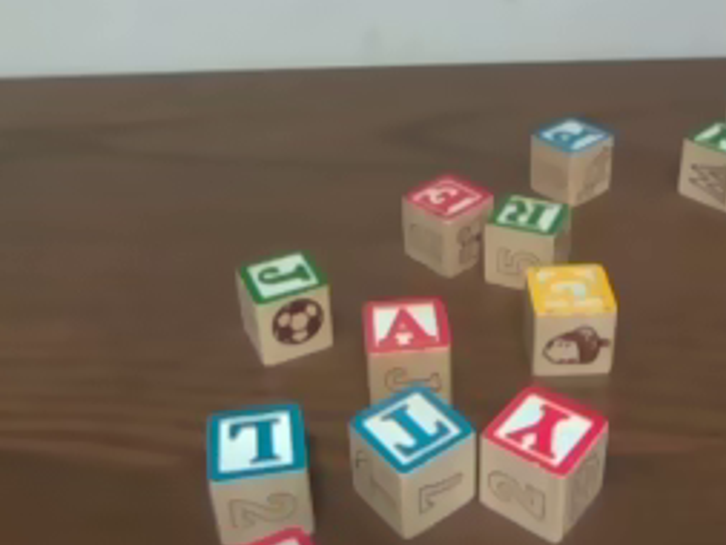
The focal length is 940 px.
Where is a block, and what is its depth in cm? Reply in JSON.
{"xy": [543, 446], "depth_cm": 28.3}
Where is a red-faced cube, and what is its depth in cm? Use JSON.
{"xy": [403, 325], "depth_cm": 33.7}
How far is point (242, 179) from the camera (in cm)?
49.9
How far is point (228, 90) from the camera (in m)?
0.602
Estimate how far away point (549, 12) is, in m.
0.598
